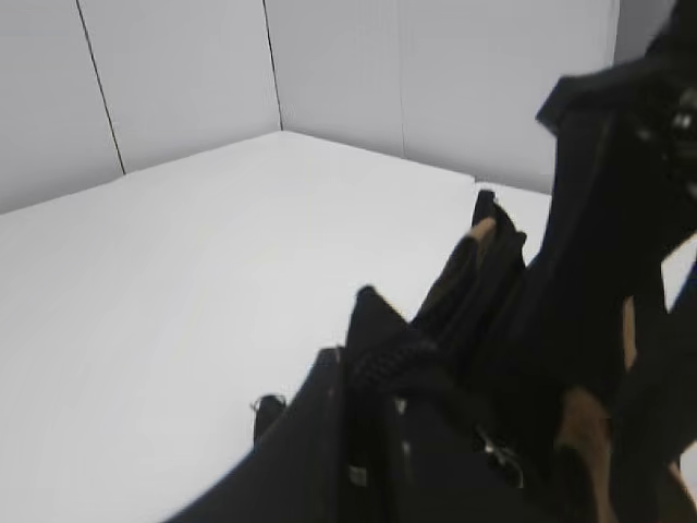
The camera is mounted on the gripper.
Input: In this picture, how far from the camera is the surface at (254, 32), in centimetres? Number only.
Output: 102.1
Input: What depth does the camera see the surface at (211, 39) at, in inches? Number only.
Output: 38.1
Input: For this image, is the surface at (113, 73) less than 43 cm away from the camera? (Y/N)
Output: N
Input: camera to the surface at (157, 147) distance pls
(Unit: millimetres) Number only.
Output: 951
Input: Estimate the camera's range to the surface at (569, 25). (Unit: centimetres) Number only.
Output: 65.3
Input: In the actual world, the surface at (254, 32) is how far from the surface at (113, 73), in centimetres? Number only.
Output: 28.1
